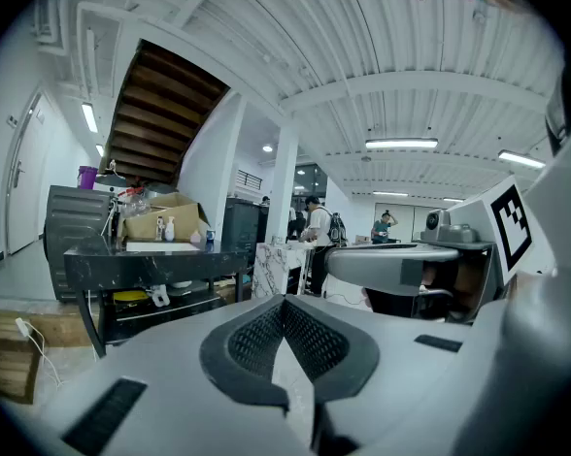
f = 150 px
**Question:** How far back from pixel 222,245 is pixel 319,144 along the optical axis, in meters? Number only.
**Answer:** 1.90

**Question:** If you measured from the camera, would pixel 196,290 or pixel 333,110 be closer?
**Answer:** pixel 196,290

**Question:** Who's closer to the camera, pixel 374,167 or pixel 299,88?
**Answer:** pixel 299,88

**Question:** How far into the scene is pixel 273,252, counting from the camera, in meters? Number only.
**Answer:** 1.61

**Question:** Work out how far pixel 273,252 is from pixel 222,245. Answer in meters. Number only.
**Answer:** 0.65

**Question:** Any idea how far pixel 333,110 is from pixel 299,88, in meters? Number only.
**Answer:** 0.64

